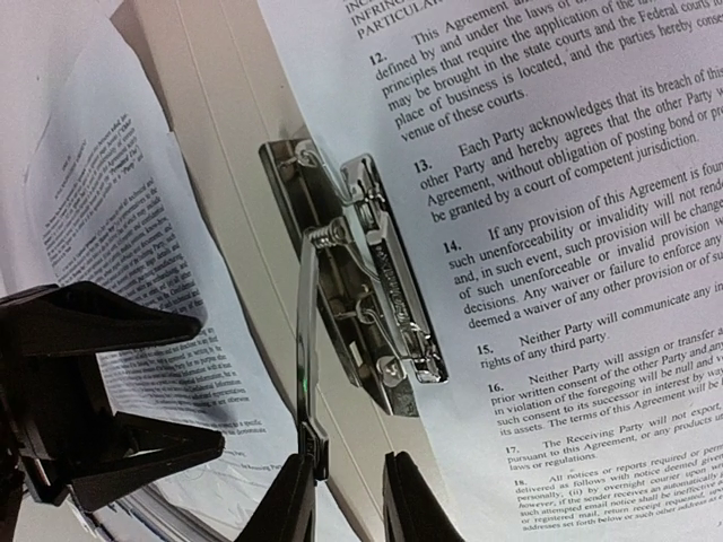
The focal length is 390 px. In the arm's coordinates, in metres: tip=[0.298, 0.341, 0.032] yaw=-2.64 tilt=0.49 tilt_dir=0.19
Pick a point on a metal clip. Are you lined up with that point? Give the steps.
Metal clip: pixel (367, 265)
Going straight down, the gripper lands at: (398, 390)
Offset right in the image ≈ -0.011 m
Offset up in the image ≈ 0.042 m
Image right, in the arm's axes = (cos(yaw), sin(yaw)) = (cos(-2.64), sin(-2.64)) = (-0.877, -0.481)
Image up, in the arm's axes = (-sin(yaw), cos(yaw)) = (0.481, -0.877)
Move = offset right × image right + offset up × image up = -0.011 × (-0.877, -0.481) + 0.042 × (0.481, -0.877) = (0.030, -0.032) m
Target = tip + move = (0.298, 0.341) + (0.030, -0.032) = (0.328, 0.309) m
Length of the move = √(0.030² + (-0.032)²) = 0.044 m
Lined up (within 0.02 m)? 0.044 ≥ 0.02, so no
